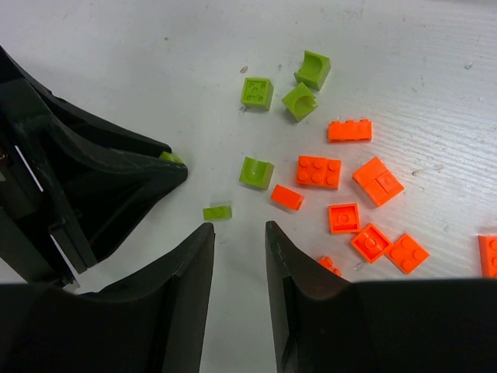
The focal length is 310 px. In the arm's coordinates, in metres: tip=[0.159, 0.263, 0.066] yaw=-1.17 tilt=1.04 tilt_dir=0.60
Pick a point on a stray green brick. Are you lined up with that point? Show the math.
Stray green brick: pixel (256, 175)
Going straight down, the gripper lands at: (266, 228)
Offset right in the picture ≈ -0.002 m
Offset up in the picture ≈ 0.033 m
Picture right, in the arm's axes = (cos(yaw), sin(yaw)) = (cos(-1.17), sin(-1.17)) = (0.390, -0.921)
Picture up, in the arm's axes = (-sin(yaw), cos(yaw)) = (0.921, 0.390)
Move = offset right · picture right + offset up · picture up = -0.002 · (0.390, -0.921) + 0.033 · (0.921, 0.390) = (0.030, 0.015) m
Goal = tip + move = (0.159, 0.263) + (0.030, 0.015) = (0.189, 0.278) m
Distance to move = √(0.030² + 0.015²) = 0.034 m
Lined up (within 0.02 m)? 0.034 ≥ 0.02, so no
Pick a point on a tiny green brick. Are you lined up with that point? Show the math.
Tiny green brick: pixel (221, 213)
Going straight down, the gripper lands at: (266, 228)
Offset right in the picture ≈ -0.027 m
Offset up in the picture ≈ 0.010 m
Picture right, in the arm's axes = (cos(yaw), sin(yaw)) = (cos(-1.17), sin(-1.17)) = (0.390, -0.921)
Picture up, in the arm's axes = (-sin(yaw), cos(yaw)) = (0.921, 0.390)
Move = offset right · picture right + offset up · picture up = -0.027 · (0.390, -0.921) + 0.010 · (0.921, 0.390) = (-0.001, 0.029) m
Goal = tip + move = (0.159, 0.263) + (-0.001, 0.029) = (0.158, 0.292) m
Distance to move = √((-0.001)² + 0.029²) = 0.029 m
Lined up (within 0.02 m)? 0.029 ≥ 0.02, so no
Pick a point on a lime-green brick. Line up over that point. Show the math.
Lime-green brick: pixel (299, 101)
Going straight down, the gripper lands at: (266, 228)
Offset right in the picture ≈ 0.027 m
Offset up in the picture ≈ 0.073 m
Picture right, in the arm's axes = (cos(yaw), sin(yaw)) = (cos(-1.17), sin(-1.17)) = (0.390, -0.921)
Picture up, in the arm's axes = (-sin(yaw), cos(yaw)) = (0.921, 0.390)
Move = offset right · picture right + offset up · picture up = 0.027 · (0.390, -0.921) + 0.073 · (0.921, 0.390) = (0.078, 0.004) m
Goal = tip + move = (0.159, 0.263) + (0.078, 0.004) = (0.237, 0.267) m
Distance to move = √(0.078² + 0.004²) = 0.078 m
Already lined up (within 0.02 m)? 0.078 ≥ 0.02, so no
